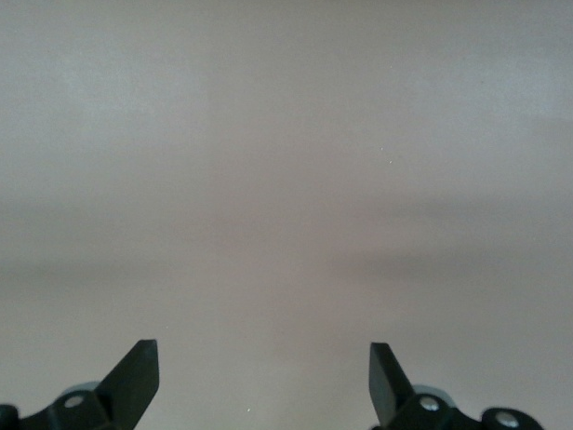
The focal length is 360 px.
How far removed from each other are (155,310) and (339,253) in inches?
12.00

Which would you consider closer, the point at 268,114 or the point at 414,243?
the point at 268,114

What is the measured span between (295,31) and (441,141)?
25.3 centimetres

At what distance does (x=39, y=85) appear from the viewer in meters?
0.494

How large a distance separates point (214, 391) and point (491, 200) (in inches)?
21.24

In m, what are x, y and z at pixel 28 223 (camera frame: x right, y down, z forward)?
(-0.387, 0.013, 0.539)

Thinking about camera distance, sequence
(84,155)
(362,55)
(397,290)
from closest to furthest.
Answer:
(362,55), (84,155), (397,290)

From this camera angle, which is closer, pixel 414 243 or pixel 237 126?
pixel 237 126

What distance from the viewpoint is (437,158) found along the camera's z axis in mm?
515

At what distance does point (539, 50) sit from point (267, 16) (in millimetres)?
369

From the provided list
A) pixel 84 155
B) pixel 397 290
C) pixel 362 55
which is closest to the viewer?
pixel 362 55

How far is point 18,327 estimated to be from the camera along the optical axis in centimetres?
57.9

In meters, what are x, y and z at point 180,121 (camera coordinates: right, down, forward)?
(-0.147, -0.131, 0.505)

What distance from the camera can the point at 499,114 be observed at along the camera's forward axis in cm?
50.0

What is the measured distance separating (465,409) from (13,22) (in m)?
0.899

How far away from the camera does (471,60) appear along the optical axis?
0.485 metres

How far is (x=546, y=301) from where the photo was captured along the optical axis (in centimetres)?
56.3

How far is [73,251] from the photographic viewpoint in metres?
0.549

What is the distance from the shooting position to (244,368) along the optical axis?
0.595 m

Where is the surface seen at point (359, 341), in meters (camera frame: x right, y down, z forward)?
(0.119, 0.206, 0.582)

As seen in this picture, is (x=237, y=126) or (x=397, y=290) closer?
(x=237, y=126)

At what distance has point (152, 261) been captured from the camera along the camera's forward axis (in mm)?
552

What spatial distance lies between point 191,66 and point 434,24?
0.330 m
